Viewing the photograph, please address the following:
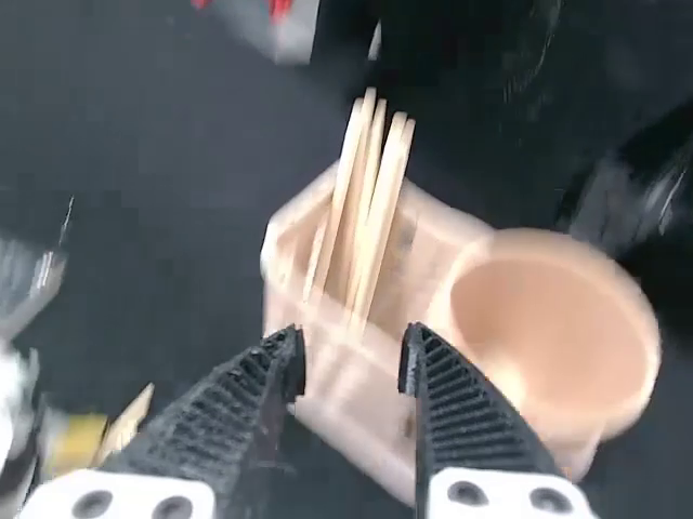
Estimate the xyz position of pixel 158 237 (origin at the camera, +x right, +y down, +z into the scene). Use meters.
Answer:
(-0.132, -0.011, 0.358)

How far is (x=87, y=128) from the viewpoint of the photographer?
1.292ft

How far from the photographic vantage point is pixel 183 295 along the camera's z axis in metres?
0.340

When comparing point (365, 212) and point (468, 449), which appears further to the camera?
point (365, 212)

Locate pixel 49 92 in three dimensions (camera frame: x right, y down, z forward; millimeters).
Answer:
(-239, -132, 405)

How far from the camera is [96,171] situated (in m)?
0.376

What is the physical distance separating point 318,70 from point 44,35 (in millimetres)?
243

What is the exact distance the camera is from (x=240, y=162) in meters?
0.401

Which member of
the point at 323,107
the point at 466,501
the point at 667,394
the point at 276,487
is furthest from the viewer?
the point at 323,107

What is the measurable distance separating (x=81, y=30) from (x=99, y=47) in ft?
0.086

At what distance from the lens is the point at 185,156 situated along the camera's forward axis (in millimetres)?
395

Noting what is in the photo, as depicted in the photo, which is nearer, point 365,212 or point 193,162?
point 365,212

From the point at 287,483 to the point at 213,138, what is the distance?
26.9cm

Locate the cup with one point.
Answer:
(552, 314)

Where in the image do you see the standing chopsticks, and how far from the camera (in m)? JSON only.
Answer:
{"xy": [368, 195], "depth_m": 0.230}

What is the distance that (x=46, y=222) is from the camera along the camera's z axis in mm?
351

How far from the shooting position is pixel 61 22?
44.3 cm

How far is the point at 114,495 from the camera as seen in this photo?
0.071 metres

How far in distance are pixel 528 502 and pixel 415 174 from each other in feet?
1.325
